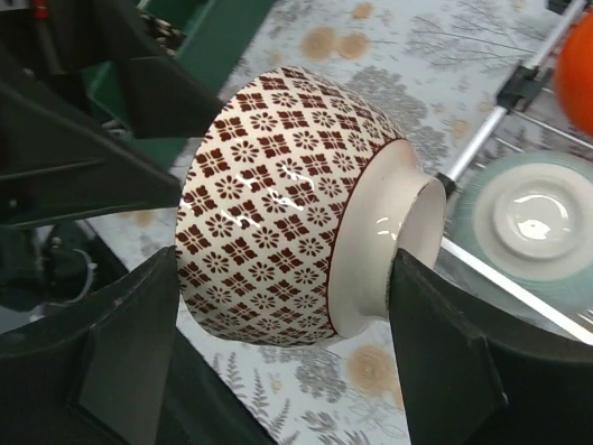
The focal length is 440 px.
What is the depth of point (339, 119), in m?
0.144
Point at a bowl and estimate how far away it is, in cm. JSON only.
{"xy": [290, 207], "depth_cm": 12.9}
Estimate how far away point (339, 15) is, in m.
0.461
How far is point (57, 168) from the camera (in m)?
0.180
